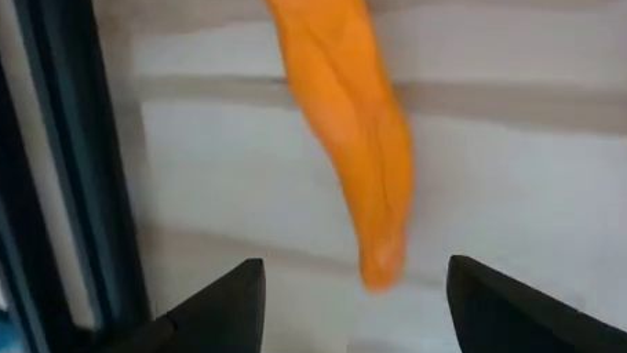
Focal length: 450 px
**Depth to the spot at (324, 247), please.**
7.8in

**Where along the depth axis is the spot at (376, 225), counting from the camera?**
6.4in

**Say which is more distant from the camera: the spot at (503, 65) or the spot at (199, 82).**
The spot at (199, 82)

